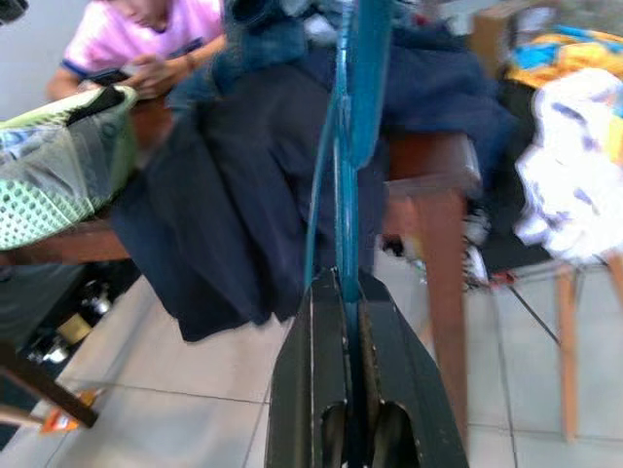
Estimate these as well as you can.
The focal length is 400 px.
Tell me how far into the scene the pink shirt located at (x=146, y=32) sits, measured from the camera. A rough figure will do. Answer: Close to 39 inches.
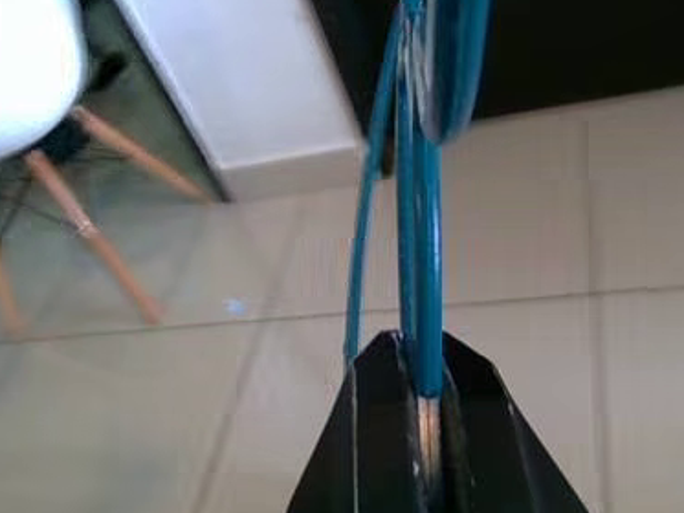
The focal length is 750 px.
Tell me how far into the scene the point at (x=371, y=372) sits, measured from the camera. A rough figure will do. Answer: Close to 3 inches.
